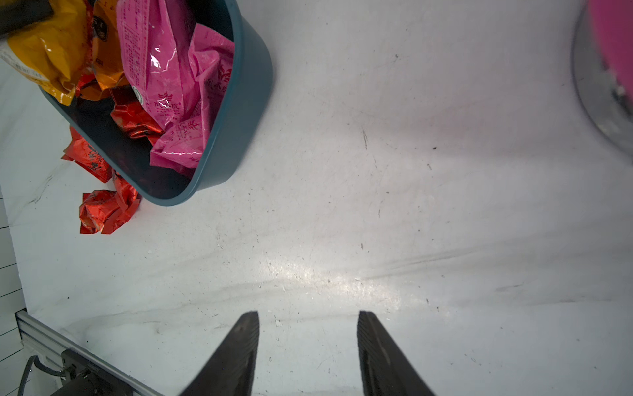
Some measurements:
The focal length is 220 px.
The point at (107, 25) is 57 millimetres above the work surface.
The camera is 188 millimetres above the work surface.
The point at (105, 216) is 35 millimetres above the work surface.
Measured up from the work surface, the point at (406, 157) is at 0 millimetres.
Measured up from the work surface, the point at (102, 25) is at 60 millimetres.
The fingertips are 108 millimetres off the work surface.
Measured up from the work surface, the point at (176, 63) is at 49 millimetres.
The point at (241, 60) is 61 millimetres above the work surface.
